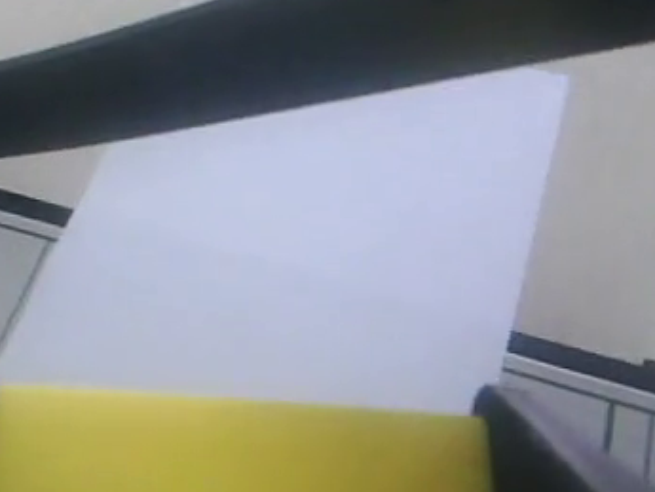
For this image, is the paper near 306,242 less than 10 centimetres away from the camera?
1: Yes
2: No
=> 2
Q: distance between the paper near 306,242 and the point at 318,415?
1: 12.7 centimetres
2: 7.1 centimetres
=> 1
depth of the point at 348,264
1: 23.1 centimetres
2: 45.7 centimetres
=> 1
Is the point at 542,236 nearer the camera than the point at 331,312, or is it the reverse?
1: the point at 542,236
2: the point at 331,312
=> 2
How far off is the point at 272,63 from whoever took this picture?
1: 7.2 centimetres
2: 15.5 centimetres
=> 2
